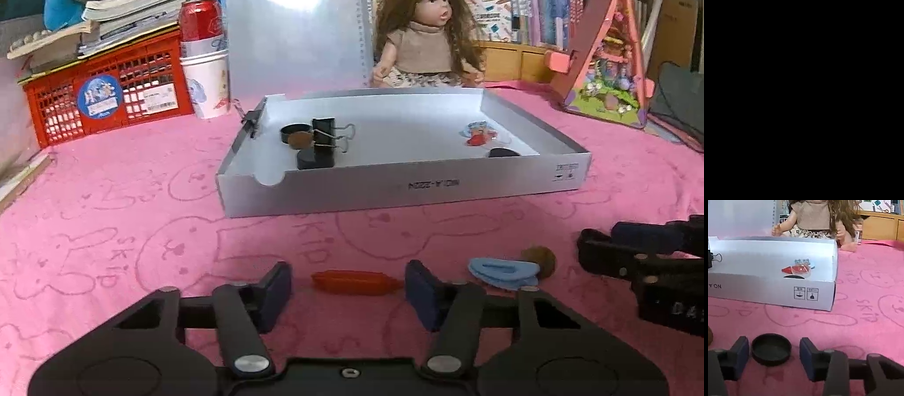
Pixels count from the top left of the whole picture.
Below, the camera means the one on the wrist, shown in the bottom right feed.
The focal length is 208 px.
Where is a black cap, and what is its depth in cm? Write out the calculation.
Pixel: (771, 349)
Opposite edges: (771, 333), (771, 366)
Size in pixels = 366 − 333 = 33 px
True size ≈ 2.6 cm
Distance from the camera = focal length × true size / size in pixels = 208 × 2.6 / 33 = 16.4 cm
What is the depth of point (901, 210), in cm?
49.7
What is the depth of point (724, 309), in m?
0.233
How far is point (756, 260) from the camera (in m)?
0.386
